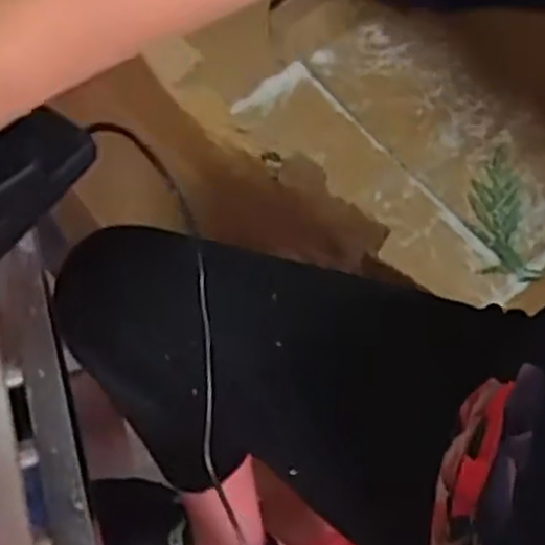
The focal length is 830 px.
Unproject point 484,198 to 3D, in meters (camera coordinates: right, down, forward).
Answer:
(0.329, -0.114, 1.250)

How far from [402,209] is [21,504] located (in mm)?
819

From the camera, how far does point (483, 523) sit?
34.6 cm

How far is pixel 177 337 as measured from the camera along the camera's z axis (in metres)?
0.565

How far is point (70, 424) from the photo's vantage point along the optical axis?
577 mm

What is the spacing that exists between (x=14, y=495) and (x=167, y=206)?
0.978 ft

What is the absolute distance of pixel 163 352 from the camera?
565mm

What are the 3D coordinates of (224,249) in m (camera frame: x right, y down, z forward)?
(-0.032, -0.016, 0.578)

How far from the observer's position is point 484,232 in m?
1.220

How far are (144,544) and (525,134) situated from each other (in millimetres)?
867

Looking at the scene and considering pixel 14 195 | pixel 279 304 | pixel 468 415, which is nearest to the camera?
pixel 14 195

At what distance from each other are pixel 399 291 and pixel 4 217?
305mm

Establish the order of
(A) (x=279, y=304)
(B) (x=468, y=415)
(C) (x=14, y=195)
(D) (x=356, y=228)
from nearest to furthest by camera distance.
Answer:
(C) (x=14, y=195) → (B) (x=468, y=415) → (A) (x=279, y=304) → (D) (x=356, y=228)

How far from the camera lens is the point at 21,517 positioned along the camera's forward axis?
1.828 feet

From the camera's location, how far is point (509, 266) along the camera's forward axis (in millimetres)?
1190

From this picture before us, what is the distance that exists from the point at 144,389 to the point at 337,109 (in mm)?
847

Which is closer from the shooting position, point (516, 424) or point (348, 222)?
point (516, 424)

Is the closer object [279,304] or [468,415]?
[468,415]

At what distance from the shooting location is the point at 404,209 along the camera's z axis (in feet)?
4.107

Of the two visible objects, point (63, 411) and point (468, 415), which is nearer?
point (468, 415)

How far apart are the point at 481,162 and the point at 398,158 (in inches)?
5.26

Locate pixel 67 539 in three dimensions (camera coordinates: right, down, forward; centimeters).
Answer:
(-12.8, 16.9, 53.9)

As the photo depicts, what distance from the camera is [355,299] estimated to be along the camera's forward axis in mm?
562
